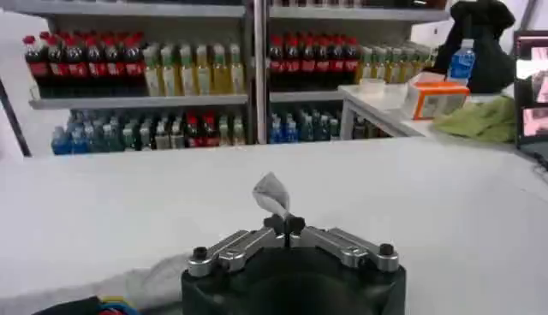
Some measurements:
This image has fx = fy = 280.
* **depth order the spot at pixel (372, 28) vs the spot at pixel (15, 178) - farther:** the spot at pixel (372, 28)
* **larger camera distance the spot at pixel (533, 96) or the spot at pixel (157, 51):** the spot at pixel (157, 51)
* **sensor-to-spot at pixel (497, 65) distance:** 107cm
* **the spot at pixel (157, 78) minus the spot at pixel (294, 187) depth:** 76cm
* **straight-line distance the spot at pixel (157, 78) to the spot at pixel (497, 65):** 136cm
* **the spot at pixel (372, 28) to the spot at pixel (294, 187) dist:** 149cm
